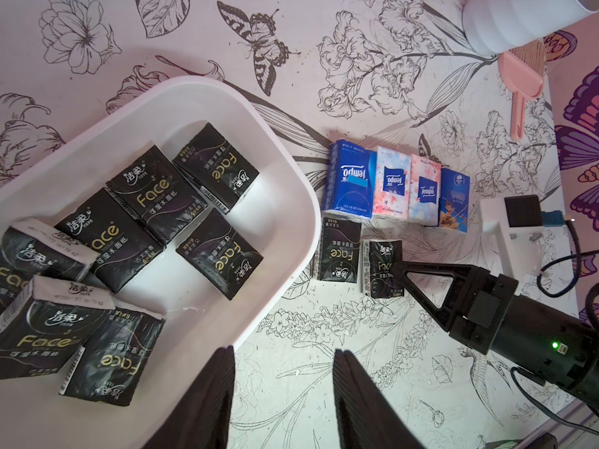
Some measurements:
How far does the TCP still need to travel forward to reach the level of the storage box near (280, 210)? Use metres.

0.169

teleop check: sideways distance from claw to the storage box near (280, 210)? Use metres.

left 0.005

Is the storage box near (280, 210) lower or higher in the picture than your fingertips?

higher

